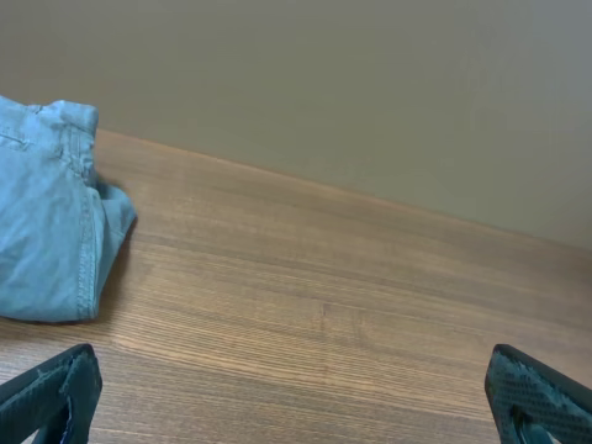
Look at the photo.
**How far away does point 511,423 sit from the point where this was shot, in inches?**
Point 511,423 sits about 3.4in away.

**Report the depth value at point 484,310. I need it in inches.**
Around 17.7in.

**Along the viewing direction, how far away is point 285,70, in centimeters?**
Roughly 54.2cm.

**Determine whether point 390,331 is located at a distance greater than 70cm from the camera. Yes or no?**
No.

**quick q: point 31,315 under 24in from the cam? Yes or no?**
Yes.

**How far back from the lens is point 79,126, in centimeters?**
Looks like 39.2cm.

